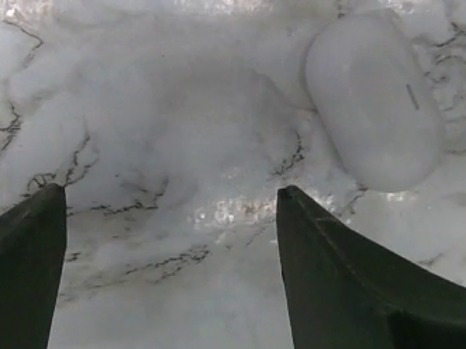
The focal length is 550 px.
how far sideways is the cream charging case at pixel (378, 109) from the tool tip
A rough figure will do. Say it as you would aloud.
Right by three inches
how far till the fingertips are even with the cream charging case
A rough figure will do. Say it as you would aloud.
Two inches
